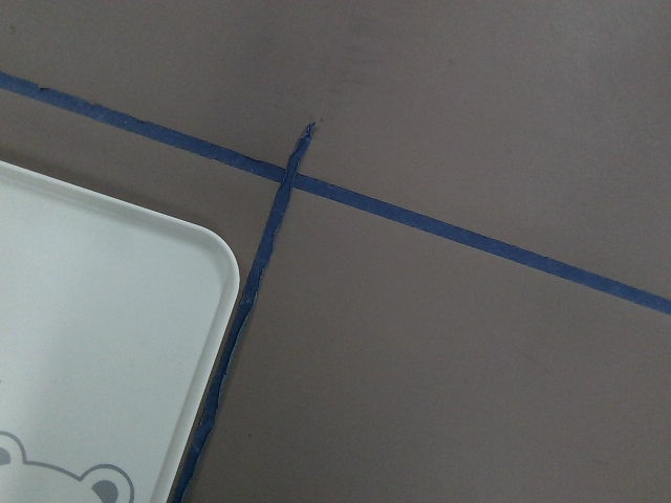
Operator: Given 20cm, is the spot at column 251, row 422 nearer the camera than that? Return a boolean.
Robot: false
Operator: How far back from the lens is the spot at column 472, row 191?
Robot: 32.7cm
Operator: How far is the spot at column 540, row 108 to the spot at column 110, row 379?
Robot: 33.3cm
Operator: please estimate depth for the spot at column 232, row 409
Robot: 30.9cm
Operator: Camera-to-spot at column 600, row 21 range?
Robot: 34.0cm
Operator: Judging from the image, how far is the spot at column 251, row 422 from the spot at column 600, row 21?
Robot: 36.2cm
